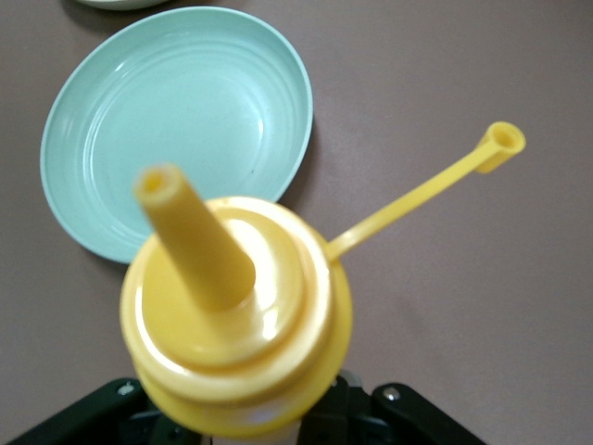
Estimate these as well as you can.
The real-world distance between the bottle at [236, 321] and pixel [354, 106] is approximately 213 mm.
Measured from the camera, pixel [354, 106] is 257 mm away.
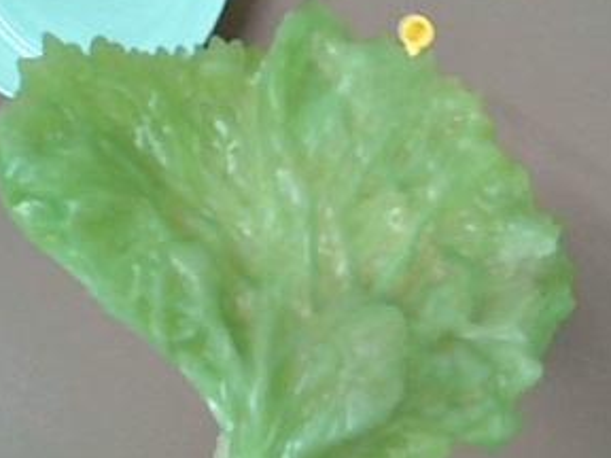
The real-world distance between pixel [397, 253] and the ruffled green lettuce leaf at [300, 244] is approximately 18 mm.
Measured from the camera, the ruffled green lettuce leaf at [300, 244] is 147 mm away.
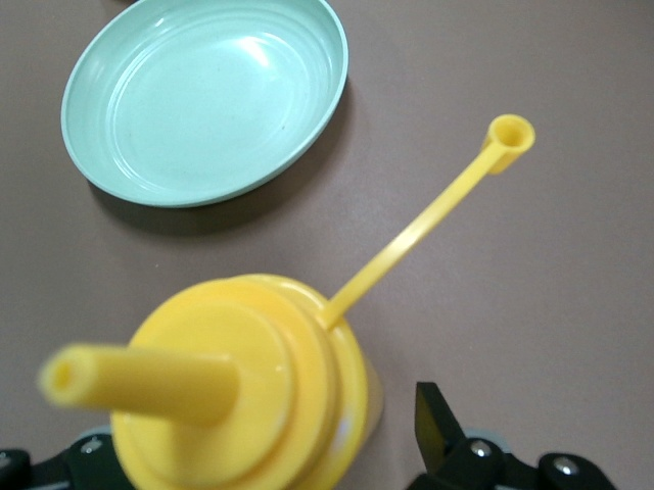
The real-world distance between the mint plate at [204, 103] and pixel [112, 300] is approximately 148 mm.
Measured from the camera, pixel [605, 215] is 217 mm away.
